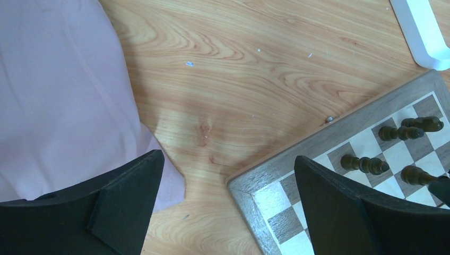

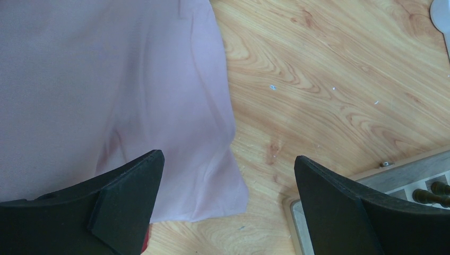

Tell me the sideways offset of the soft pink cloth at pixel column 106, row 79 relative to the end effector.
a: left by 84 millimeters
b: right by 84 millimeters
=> a: left by 84 millimeters
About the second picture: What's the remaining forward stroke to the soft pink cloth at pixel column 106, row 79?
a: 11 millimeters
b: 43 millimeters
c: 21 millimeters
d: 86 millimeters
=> b: 43 millimeters
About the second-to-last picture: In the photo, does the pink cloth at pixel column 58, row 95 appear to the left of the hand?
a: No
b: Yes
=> b: Yes
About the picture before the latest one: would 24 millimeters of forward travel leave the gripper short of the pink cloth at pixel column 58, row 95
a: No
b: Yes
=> b: Yes
